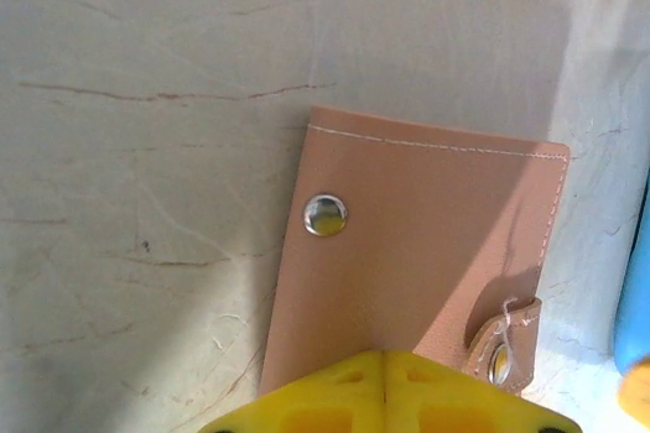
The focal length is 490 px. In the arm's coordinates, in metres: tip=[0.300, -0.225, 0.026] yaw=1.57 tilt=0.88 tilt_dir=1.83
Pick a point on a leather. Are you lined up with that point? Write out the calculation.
Leather: pixel (442, 241)
Going straight down, the gripper lands at: (344, 358)
Gap right in the image ≈ 0.013 m
Gap up in the image ≈ 0.025 m
Image right, in the arm's axes = (cos(yaw), sin(yaw)) = (cos(1.57), sin(1.57)) = (0.001, 1.000)
Image up, in the arm's axes = (-sin(yaw), cos(yaw)) = (-1.000, 0.001)
Move = gap right × image right + gap up × image up = 0.013 × (0.001, 1.000) + 0.025 × (-1.000, 0.001) = (-0.025, 0.013) m
Target = tip + move = (0.300, -0.225) + (-0.025, 0.013) = (0.275, -0.212) m
Length of the move = √((-0.025)² + 0.013²) = 0.028 m
Lined up (within 0.02 m)? 0.028 ≥ 0.02, so no
